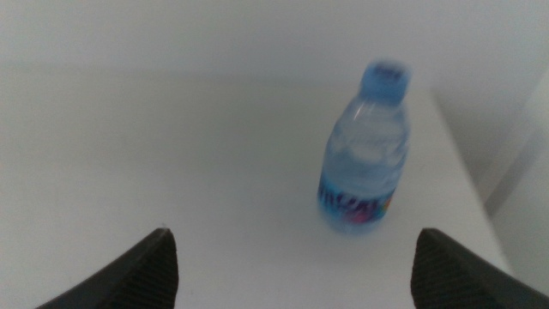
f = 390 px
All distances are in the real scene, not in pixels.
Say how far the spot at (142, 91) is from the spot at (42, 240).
About 9.4 inches
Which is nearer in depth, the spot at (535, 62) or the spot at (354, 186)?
The spot at (354, 186)
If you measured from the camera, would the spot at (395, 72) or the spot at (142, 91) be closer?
The spot at (395, 72)
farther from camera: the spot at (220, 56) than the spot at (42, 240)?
Yes
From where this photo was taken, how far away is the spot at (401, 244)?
About 14.0 inches
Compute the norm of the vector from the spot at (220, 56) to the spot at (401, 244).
About 13.3 inches
